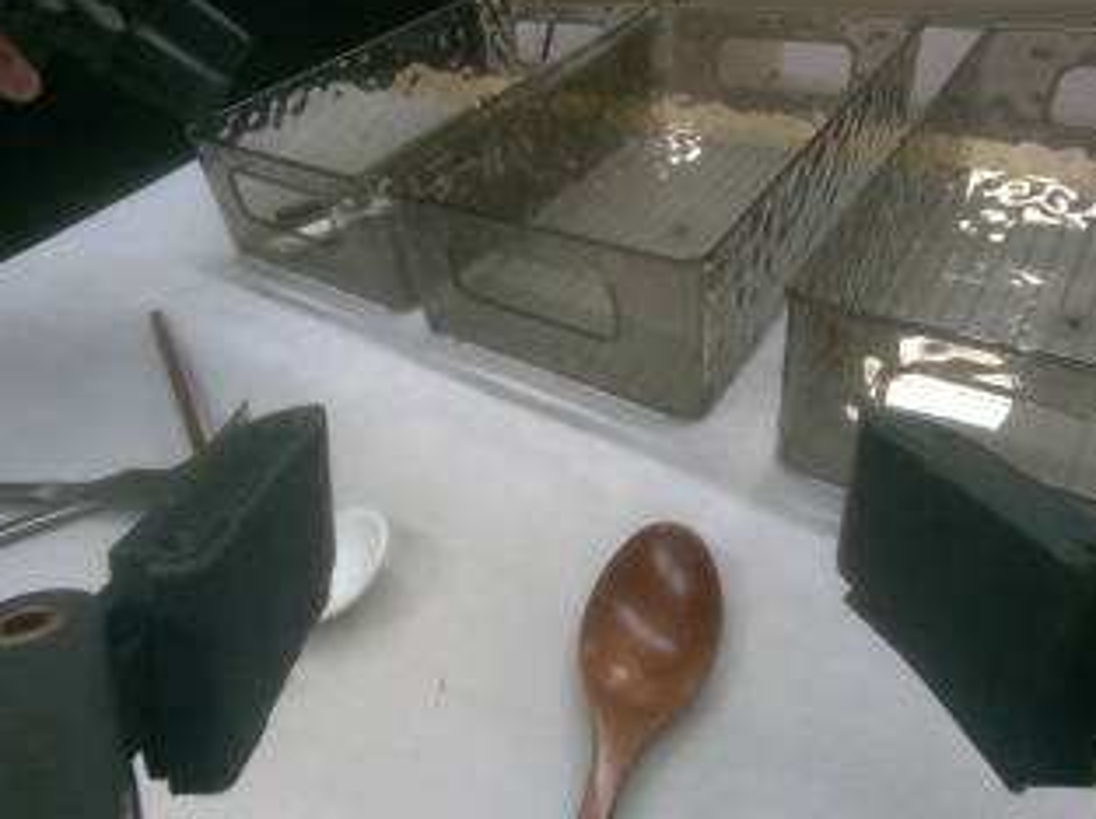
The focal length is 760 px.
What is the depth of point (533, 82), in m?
0.41
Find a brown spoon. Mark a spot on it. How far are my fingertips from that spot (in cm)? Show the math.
Where the fingertips would meet: pixel (577, 459), depth ≈ 11.2 cm
Brown spoon: pixel (656, 614), depth ≈ 22.6 cm
Ahead = object depth - fingertip depth = 22.6 - 11.2 = 11.4 cm
Right of the fingertips ≈ 3.3 cm
Down from the fingertips ≈ 5.5 cm
Straight-line distance = √(ahead² + right² + down²) = √(11.4² + 3.3² + 5.5²) = 13.1 cm
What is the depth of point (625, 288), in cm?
27.8
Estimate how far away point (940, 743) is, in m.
0.20
